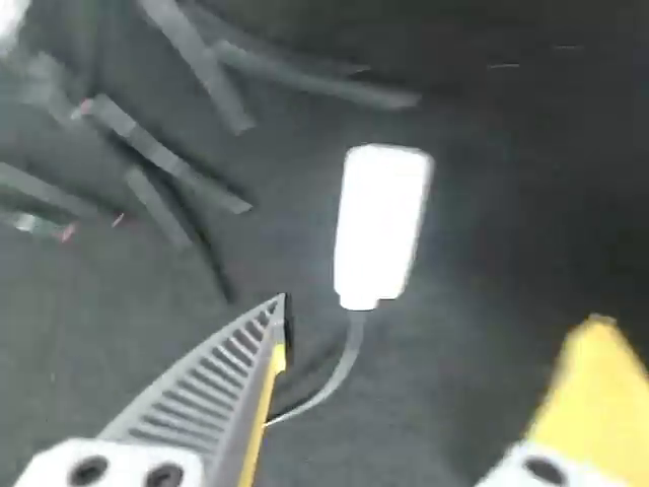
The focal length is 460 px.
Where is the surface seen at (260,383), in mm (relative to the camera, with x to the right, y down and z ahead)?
(-12, 32, 100)

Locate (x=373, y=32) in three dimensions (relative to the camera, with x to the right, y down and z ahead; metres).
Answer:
(0.021, -0.072, 0.163)

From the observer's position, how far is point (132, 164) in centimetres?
19.0

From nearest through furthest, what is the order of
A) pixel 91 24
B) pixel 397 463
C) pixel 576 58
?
1. pixel 576 58
2. pixel 91 24
3. pixel 397 463

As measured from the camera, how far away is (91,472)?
0.237ft

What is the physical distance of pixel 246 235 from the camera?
0.622ft

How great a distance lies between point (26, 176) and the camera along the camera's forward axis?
0.200m

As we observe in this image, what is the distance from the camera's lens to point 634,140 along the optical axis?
0.517 feet

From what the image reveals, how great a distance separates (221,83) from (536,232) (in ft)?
0.428

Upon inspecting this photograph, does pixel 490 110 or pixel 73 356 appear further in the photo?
pixel 73 356

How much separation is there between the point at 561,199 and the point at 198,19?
148mm

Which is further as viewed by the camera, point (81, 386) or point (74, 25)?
point (81, 386)

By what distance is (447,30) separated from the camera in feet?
0.521

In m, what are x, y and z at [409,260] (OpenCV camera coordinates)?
(0.037, 0.009, 0.180)

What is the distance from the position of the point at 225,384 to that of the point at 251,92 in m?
0.117

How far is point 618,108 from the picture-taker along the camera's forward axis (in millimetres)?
156

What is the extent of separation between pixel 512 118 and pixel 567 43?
1.12 inches

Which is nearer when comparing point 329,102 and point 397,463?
point 329,102

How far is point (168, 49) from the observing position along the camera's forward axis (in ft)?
0.578

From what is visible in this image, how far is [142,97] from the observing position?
0.599 feet

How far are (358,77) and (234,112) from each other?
4.9 centimetres

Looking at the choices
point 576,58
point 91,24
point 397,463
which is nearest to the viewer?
point 576,58

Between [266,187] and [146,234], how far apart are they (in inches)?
2.26
